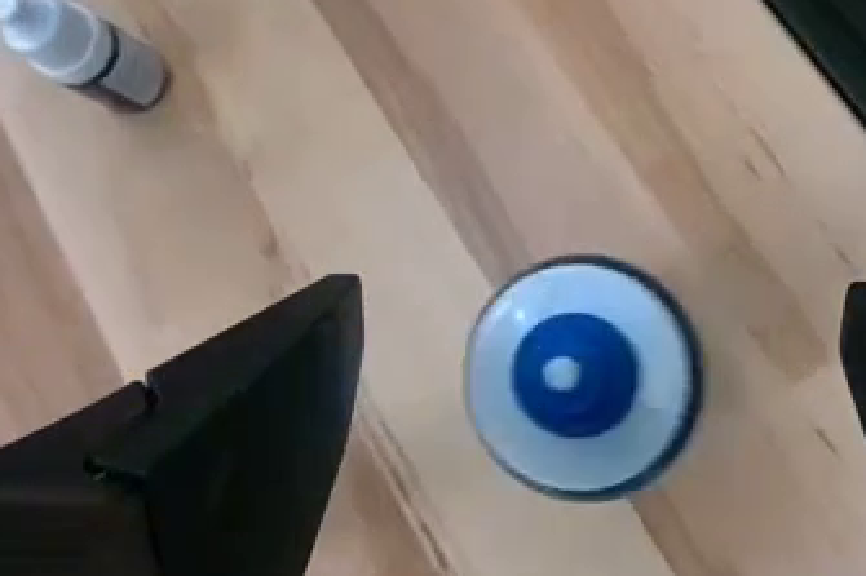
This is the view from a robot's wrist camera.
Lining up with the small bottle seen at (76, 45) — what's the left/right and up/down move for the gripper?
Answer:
left 11.8 cm, up 1.9 cm
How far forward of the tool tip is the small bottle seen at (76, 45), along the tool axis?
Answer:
9.3 cm
